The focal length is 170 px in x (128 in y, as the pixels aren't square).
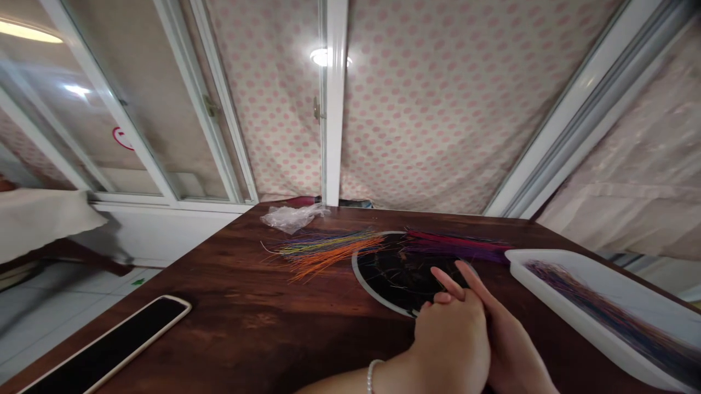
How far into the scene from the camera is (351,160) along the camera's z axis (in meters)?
0.749

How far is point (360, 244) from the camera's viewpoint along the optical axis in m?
0.503

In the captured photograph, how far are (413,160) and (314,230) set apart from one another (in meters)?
0.537

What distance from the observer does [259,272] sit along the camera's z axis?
401 mm

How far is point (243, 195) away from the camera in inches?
33.22

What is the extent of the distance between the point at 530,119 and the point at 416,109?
413 mm

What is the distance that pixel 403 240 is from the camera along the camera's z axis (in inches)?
20.92

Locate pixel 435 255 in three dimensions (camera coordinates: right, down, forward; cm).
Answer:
(24.2, 21.9, 47.4)

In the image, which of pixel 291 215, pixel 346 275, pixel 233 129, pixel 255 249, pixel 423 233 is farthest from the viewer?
pixel 233 129

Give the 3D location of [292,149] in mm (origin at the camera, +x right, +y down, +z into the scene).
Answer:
(-219, -247, 690)

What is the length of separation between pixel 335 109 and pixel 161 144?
0.803 m

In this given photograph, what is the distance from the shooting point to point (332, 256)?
0.455 meters

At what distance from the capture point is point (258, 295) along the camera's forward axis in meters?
0.348

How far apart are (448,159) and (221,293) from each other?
89.5cm

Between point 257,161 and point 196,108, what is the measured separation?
28.4 cm

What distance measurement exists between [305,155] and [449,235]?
645 millimetres

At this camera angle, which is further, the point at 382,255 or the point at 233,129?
the point at 233,129

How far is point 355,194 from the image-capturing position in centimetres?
81.8

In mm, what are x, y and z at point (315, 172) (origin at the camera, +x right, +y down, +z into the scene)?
(-137, -135, 736)

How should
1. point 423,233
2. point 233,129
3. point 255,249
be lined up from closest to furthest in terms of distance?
1. point 255,249
2. point 423,233
3. point 233,129

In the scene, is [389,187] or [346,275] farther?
[389,187]

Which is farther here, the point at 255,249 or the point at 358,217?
the point at 358,217

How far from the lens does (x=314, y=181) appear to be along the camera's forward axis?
2.461 ft
